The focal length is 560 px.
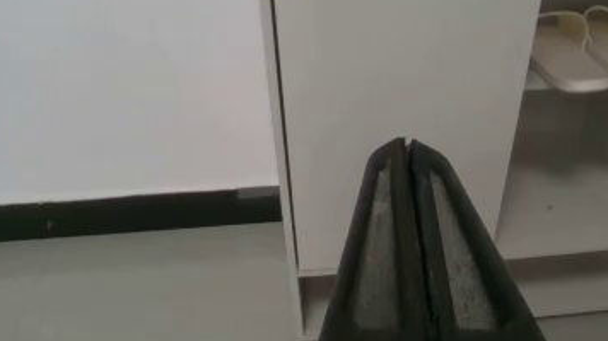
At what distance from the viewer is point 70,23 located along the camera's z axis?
2.480ft

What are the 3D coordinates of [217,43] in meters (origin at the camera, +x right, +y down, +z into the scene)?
(-0.114, -0.172, 0.778)

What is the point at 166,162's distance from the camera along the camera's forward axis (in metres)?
0.884

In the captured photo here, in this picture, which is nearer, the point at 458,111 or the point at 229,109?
the point at 458,111

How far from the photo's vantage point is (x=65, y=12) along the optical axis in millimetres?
749

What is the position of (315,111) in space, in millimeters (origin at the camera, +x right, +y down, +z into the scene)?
(11, -54, 522)

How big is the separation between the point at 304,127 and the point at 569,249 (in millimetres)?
399

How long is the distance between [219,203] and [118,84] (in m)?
0.239

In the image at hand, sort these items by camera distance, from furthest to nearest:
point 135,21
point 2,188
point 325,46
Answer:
1. point 2,188
2. point 135,21
3. point 325,46

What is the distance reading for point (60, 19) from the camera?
0.753 m

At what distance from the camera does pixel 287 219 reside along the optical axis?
594 millimetres

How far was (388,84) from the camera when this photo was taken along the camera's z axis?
20.22 inches

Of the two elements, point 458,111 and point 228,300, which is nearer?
point 458,111

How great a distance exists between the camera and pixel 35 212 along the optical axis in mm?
916

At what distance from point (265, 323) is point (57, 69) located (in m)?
0.447

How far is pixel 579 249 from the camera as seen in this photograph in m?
0.686

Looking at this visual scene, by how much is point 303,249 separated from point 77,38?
41.7cm

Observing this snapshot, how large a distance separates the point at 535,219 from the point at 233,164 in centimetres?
45.8

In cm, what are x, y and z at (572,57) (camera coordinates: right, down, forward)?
(31.3, -13.3, 62.7)

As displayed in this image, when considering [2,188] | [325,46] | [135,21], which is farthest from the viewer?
[2,188]

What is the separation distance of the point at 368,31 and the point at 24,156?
609mm

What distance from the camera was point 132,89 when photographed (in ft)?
2.665
